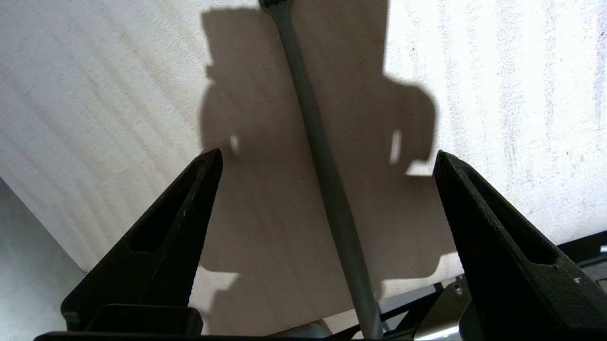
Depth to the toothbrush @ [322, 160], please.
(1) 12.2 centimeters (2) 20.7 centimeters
(1)
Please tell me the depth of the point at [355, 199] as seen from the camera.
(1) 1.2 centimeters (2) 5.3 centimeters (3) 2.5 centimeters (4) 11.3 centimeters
(4)
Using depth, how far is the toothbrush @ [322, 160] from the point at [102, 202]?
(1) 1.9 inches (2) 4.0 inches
(2)
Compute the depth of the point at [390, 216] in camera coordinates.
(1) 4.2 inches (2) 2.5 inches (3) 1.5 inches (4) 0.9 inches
(1)
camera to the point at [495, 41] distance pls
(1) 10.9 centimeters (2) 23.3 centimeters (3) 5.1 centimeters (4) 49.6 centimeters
(1)
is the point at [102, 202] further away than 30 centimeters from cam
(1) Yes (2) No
(2)
